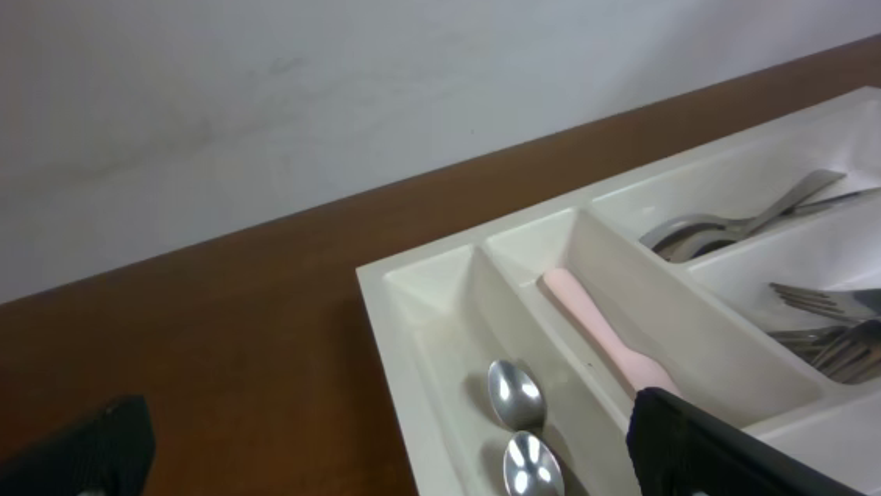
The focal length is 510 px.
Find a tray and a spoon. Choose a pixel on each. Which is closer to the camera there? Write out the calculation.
Tray: at (463, 311), depth: about 37.3 cm
Spoon: at (534, 474), depth: about 23.1 cm
Compare the depths: 23.1 < 37.3
Answer: spoon
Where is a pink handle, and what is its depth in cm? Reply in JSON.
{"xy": [644, 372], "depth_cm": 28.6}
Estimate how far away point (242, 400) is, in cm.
36.5
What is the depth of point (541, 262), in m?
0.38
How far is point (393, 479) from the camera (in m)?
0.28
